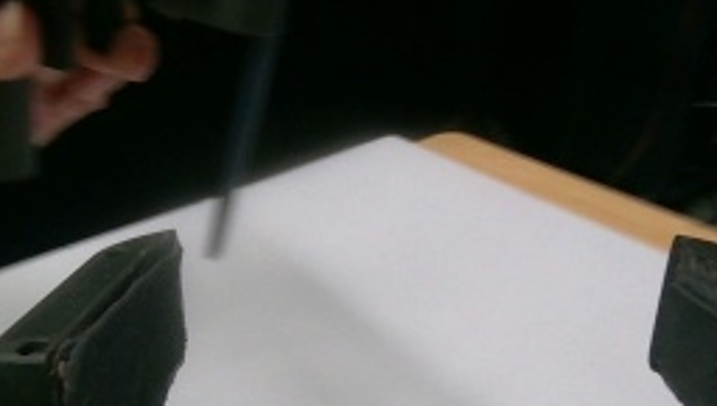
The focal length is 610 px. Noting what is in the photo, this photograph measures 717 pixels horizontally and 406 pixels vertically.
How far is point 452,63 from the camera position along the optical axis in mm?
1646

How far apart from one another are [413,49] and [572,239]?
116.0 cm

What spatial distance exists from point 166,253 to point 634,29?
1.516m

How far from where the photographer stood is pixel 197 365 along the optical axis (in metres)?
0.402

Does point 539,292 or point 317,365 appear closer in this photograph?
point 317,365

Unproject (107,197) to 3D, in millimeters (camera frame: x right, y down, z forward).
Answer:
(-514, -10, 1248)

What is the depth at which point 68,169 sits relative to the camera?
1181 mm

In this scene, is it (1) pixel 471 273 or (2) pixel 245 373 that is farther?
(1) pixel 471 273

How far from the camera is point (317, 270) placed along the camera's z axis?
19.34 inches

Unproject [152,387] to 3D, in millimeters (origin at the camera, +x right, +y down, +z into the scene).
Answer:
(-30, 27, 87)

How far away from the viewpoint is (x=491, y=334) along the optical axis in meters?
0.413

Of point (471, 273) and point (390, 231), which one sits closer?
point (471, 273)

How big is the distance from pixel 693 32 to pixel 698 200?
1.938ft

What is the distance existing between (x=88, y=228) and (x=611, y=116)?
1.251 m

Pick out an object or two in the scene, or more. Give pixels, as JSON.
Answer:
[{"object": "brush", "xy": [247, 102]}]

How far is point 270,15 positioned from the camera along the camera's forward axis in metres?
0.179

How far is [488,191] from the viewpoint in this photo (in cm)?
59.4

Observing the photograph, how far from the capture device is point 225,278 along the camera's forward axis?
48.7 centimetres
